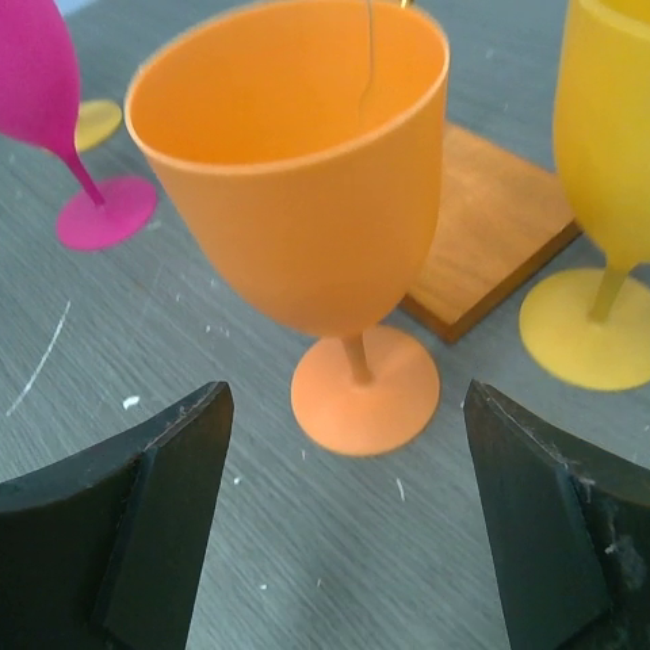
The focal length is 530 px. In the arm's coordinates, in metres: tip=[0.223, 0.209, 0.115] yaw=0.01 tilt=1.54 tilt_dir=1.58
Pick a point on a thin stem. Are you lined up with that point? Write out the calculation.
Thin stem: at (356, 369)
Going straight down, the gripper lands at: (381, 518)
Gap right in the image ≈ -0.007 m
Gap up in the image ≈ 0.062 m
Image right, in the arm's axes = (cos(yaw), sin(yaw)) = (cos(0.01), sin(0.01)) = (1.000, 0.010)
Image up, in the arm's axes = (-sin(yaw), cos(yaw)) = (-0.010, 1.000)
Move = gap right × image right + gap up × image up = -0.007 × (1.000, 0.010) + 0.062 × (-0.010, 1.000) = (-0.008, 0.062) m
Goal = tip + move = (0.223, 0.209) + (-0.008, 0.062) = (0.215, 0.271) m
Length of the move = √((-0.008)² + 0.062²) = 0.063 m
Lined up (within 0.02 m)? 0.063 ≥ 0.02, so no
